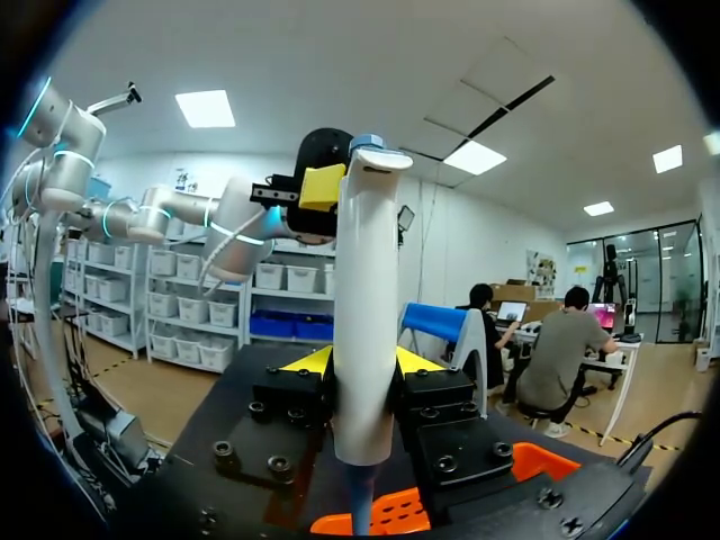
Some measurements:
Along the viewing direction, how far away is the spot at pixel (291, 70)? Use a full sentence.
The camera sees the spot at pixel (291, 70) at a depth of 1.34 m.
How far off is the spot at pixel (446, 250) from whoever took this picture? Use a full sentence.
In camera coordinates, the spot at pixel (446, 250) has a depth of 3.22 m.
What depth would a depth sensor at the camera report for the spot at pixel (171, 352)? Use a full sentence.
Relative to the camera, the spot at pixel (171, 352) sits at a depth of 1.67 m.
